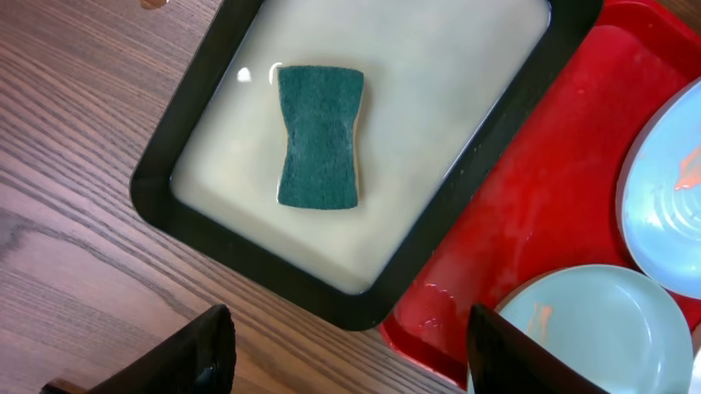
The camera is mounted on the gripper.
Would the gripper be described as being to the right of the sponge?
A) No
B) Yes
B
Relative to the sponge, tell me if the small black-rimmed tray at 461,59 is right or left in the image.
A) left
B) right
B
